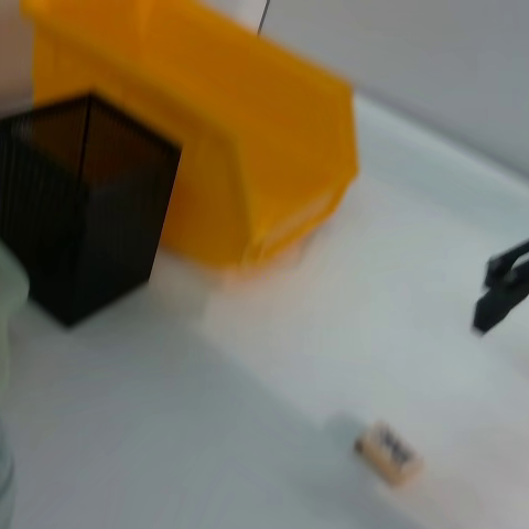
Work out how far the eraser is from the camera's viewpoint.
Relative to the camera, the eraser sits at a depth of 354 millimeters.

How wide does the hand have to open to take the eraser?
The width of the eraser is 22 millimeters.

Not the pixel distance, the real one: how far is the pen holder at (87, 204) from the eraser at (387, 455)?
A straight line from the pen holder to the eraser would be 202 millimeters long.

